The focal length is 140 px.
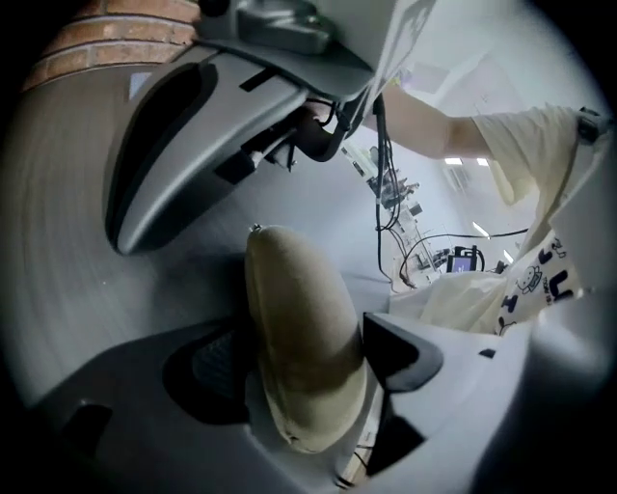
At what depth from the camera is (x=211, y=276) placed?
0.09m

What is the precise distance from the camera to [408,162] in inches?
101.50

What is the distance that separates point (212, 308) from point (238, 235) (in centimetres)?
6.2

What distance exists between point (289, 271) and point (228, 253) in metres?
0.05

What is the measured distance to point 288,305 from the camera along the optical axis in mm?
91

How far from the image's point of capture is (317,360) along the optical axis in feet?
0.26

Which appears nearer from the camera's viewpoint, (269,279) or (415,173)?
(269,279)

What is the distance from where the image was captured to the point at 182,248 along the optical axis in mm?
85

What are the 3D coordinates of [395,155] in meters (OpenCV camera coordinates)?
(1.923, -1.967, 2.594)

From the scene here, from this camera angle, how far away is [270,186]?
182 mm

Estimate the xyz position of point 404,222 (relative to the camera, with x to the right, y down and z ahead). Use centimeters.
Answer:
(231.7, -55.6, 308.7)

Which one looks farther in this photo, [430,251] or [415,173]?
[430,251]

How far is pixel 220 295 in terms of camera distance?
9.2 centimetres

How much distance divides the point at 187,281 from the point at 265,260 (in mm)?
57

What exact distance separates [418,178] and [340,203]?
368.8 cm

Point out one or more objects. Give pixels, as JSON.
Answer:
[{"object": "beige glasses case", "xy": [300, 329]}]

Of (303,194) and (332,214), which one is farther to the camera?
(332,214)

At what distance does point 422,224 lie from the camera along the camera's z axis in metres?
3.10
